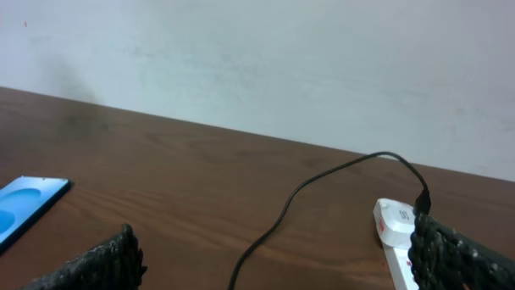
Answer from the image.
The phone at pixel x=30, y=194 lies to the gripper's left.
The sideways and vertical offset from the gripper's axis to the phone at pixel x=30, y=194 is 31.8 cm left and 13.2 cm down.
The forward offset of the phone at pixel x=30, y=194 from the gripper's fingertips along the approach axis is 23.2 cm.
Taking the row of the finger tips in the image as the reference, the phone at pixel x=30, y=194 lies above it.
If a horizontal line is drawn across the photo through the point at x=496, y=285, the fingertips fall above it.
